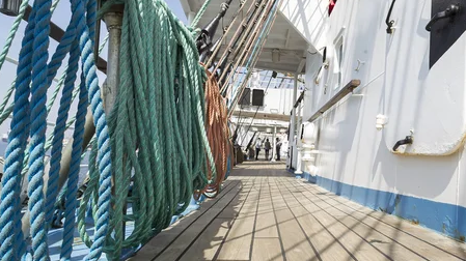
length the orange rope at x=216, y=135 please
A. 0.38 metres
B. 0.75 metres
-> B
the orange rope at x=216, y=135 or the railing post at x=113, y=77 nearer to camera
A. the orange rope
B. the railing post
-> B
